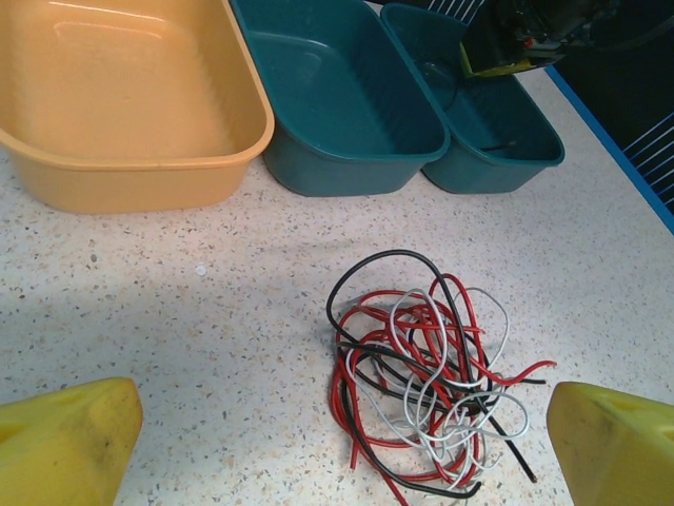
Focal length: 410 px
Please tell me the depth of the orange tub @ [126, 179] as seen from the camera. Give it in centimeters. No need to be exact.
~23 centimeters
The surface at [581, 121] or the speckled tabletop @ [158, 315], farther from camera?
the surface at [581, 121]
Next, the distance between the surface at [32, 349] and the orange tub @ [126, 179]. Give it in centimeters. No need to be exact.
~10 centimeters
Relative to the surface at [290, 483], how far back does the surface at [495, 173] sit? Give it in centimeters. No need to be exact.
~16 centimeters
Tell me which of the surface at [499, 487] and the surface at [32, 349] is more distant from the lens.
the surface at [499, 487]
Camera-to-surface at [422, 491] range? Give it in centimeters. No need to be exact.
~25 centimeters
